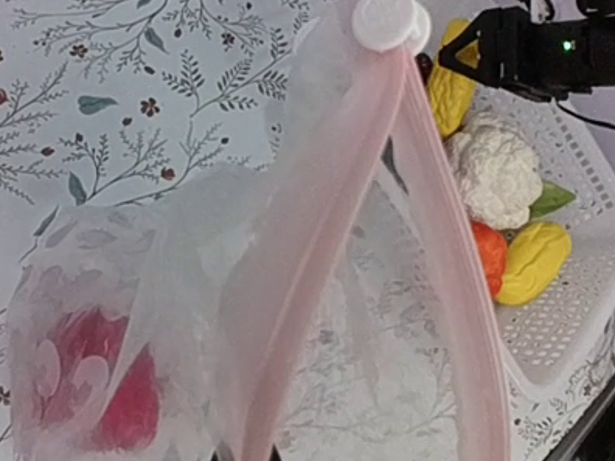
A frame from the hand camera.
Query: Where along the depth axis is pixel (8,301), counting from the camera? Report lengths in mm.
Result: 329 millimetres from the camera.
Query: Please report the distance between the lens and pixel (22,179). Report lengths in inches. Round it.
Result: That's 14 inches.
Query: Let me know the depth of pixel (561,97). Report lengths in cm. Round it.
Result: Maybe 42 centimetres.
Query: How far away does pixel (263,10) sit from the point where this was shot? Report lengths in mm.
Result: It's 492 millimetres away.
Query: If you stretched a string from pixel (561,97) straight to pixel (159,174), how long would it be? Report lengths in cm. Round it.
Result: Best guess: 35 centimetres.
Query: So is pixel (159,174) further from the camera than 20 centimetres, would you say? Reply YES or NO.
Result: YES.
